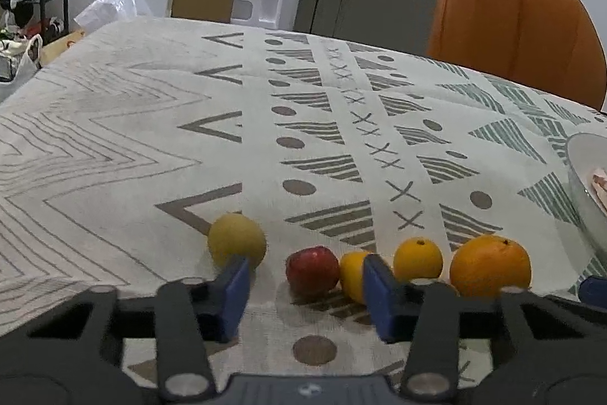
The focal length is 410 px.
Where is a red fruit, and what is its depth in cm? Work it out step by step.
Pixel: (310, 269)
Endpoints: (287, 278), (339, 265)
Span in pixels = sqrt((339 - 287)^2 + (278 - 265)^2) = 54 px
Physical span ≈ 2.3 cm
Distance = focal length * physical span / span in pixels = 410 * 2.3 / 54 = 17.5 cm
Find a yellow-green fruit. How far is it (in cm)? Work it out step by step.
Pixel: (233, 234)
Endpoints: (207, 241), (265, 240)
Span in pixels = sqrt((265 - 207)^2 + (241 - 240)^2) = 58 px
Physical span ≈ 2.5 cm
Distance = focal length * physical span / span in pixels = 410 * 2.5 / 58 = 17.7 cm
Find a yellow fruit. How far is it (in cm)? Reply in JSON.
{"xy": [486, 264], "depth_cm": 17.7}
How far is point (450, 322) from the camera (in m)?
0.081
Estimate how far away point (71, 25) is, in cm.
147.5
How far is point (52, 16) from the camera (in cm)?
142.7
